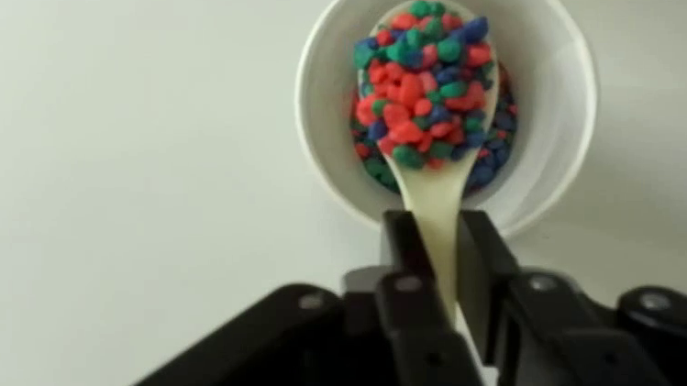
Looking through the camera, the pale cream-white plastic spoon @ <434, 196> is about 0.17 metres away.
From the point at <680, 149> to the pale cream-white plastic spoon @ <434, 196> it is 0.18 metres.
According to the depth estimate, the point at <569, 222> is 0.31 metres from the camera.
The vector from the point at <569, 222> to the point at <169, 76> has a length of 0.20 metres.
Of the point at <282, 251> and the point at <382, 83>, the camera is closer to the point at <382, 83>.
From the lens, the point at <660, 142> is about 0.30 metres away.
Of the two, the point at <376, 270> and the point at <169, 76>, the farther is the point at <169, 76>.
